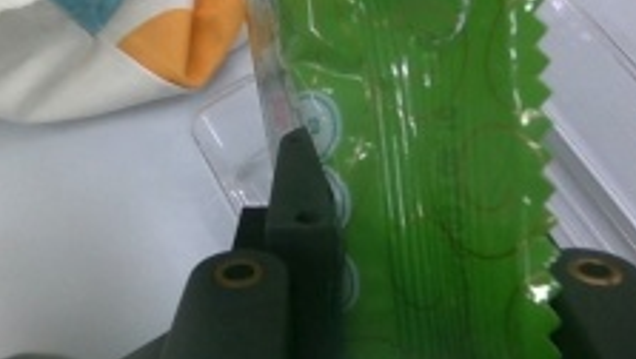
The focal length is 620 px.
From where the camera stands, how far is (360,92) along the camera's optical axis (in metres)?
0.075

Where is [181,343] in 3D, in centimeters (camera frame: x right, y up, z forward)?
(-1.3, -1.6, 6.2)

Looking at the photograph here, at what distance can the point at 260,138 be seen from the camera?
31.3 cm

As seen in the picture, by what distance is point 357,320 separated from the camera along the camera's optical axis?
0.270ft

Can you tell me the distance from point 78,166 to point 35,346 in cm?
8.7

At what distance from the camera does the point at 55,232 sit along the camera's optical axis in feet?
1.011

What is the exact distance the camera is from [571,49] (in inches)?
12.39

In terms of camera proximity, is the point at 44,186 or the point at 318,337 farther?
the point at 44,186

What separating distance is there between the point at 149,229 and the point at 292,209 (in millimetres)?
238

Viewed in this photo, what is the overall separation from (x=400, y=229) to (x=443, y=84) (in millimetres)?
18

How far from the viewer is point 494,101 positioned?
0.065 meters

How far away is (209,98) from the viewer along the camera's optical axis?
32.2 cm

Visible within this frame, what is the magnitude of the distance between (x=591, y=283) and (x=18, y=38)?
26.8 cm

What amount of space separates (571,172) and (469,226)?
254mm

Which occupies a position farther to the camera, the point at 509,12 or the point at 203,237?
the point at 203,237

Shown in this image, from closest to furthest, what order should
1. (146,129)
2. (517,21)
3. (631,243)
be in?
(517,21) → (631,243) → (146,129)

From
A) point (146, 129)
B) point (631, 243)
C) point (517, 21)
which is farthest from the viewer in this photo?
point (146, 129)

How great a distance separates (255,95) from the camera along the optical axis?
32.0 centimetres

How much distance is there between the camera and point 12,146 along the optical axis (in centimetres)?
32.3

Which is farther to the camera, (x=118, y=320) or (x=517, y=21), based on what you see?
(x=118, y=320)

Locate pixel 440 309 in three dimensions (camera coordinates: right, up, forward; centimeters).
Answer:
(1.4, -1.5, 7.4)

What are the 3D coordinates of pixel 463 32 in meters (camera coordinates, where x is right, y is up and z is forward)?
(0.016, 0.016, 0.066)

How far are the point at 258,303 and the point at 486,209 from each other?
0.087 ft
